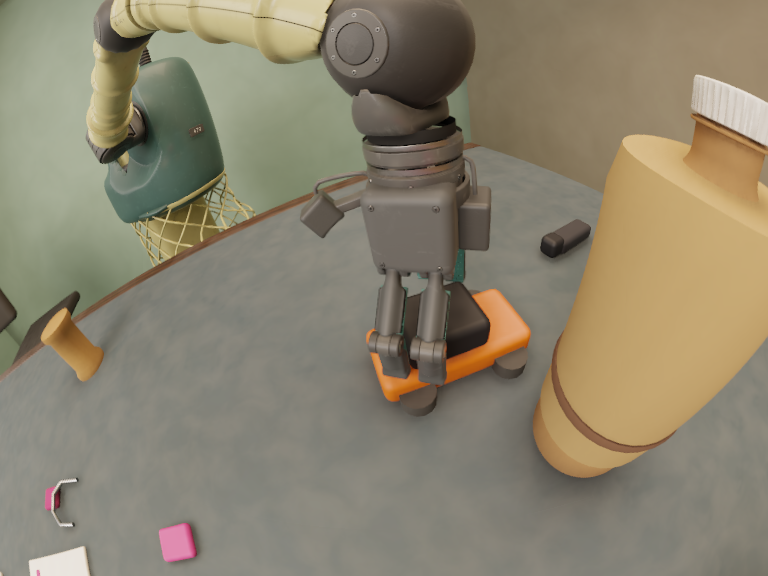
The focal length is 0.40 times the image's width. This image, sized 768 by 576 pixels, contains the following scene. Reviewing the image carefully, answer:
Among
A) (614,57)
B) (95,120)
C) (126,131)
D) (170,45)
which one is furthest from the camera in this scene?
(170,45)

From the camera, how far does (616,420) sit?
12.0 centimetres

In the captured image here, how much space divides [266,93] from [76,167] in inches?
55.19

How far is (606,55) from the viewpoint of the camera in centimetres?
101.6

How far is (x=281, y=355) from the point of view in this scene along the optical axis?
1.162 feet

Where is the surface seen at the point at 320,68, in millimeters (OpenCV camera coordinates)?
(-426, -1472, 1670)

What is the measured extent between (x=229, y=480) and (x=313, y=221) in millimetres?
262

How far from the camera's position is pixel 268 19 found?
0.12 meters

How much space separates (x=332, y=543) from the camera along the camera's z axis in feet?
0.62

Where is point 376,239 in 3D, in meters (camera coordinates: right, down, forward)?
(-0.005, -0.030, 0.189)

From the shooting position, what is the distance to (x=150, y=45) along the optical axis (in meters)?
1.05

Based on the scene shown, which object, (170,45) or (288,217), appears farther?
(170,45)

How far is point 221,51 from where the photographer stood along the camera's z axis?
4.301 ft

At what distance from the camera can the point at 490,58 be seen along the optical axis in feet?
5.73

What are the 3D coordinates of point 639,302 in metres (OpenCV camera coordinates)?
(0.100, 0.006, 0.091)

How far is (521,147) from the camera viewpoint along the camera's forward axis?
1.99 metres

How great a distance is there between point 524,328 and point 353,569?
27.0 cm

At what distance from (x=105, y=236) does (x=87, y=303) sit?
629mm

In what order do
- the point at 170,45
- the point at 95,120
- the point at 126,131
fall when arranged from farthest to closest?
the point at 170,45 > the point at 126,131 > the point at 95,120

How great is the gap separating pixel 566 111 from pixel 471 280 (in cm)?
186.0

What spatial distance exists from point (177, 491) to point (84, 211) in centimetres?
225.7

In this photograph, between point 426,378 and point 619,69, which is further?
point 619,69

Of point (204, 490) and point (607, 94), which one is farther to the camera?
point (607, 94)
